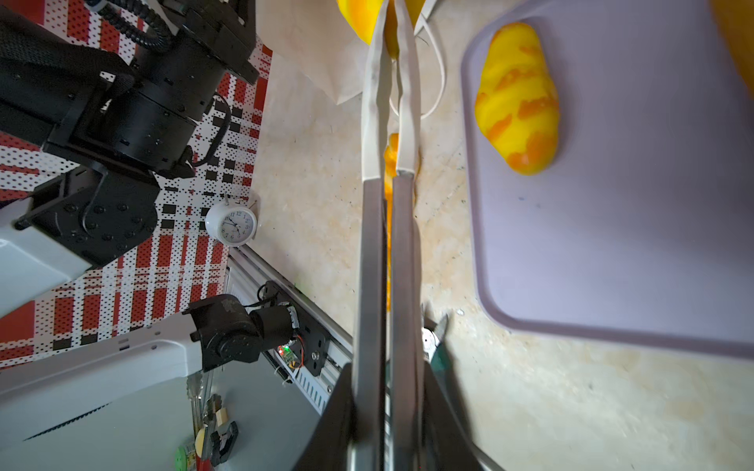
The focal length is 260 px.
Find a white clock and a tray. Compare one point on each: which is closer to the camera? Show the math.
White clock: at (231, 219), depth: about 53.4 cm
Tray: at (613, 242), depth: about 19.5 cm
Depths: 19.5 < 53.4
Closer to the camera: tray
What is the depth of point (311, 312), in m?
0.432
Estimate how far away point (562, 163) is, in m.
0.216
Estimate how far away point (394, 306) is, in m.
0.076
